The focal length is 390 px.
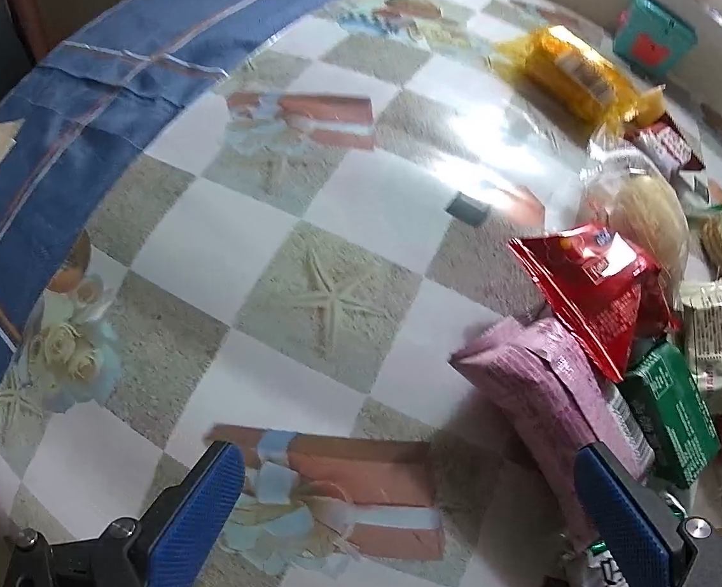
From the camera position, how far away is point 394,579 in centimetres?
12.2

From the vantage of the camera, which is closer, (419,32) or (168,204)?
(168,204)

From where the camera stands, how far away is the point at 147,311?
163 millimetres

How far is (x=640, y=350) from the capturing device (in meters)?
0.152

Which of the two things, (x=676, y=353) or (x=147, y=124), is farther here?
(x=147, y=124)

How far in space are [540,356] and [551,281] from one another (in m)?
0.037

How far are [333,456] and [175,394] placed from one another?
0.072m

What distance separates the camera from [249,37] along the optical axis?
0.253 metres

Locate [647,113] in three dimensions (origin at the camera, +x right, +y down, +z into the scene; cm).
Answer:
(22.2, -15.4, 22.7)

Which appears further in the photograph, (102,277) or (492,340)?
(102,277)

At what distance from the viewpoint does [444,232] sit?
0.189m

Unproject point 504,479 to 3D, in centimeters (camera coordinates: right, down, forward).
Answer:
(6.0, 7.8, 14.3)

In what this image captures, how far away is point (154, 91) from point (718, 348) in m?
0.394

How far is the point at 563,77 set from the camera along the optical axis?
22.4 centimetres

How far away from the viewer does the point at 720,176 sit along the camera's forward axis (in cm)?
25.0

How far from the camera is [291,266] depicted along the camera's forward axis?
176 mm

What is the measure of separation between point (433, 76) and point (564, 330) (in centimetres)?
19.9

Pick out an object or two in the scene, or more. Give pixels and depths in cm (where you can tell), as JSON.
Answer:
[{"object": "yellow pack", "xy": [574, 71], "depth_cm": 21.7}, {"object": "pink pack", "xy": [542, 399], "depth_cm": 12.3}, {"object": "teal box", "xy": [654, 33]}]
